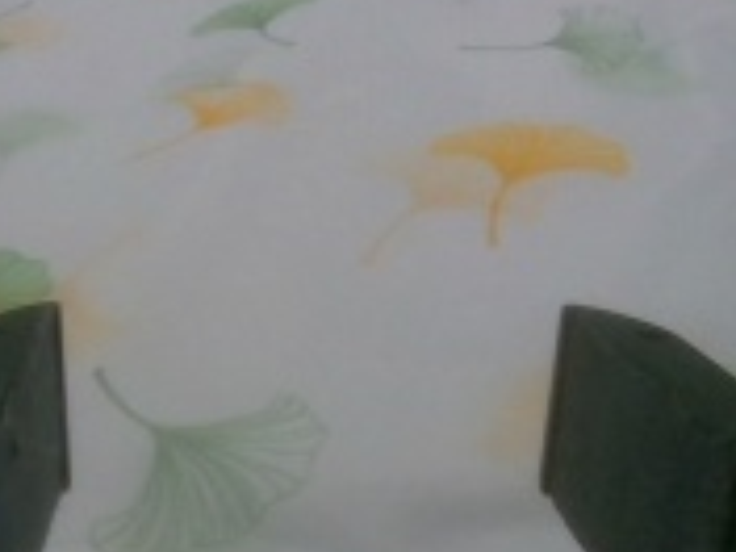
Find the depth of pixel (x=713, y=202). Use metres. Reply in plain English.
I'd say 0.264 metres.
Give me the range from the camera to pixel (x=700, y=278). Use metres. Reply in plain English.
Approximately 0.239 metres.
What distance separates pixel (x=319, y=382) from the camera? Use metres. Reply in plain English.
That's 0.215 metres.
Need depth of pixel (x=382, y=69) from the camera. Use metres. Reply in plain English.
0.345 metres.
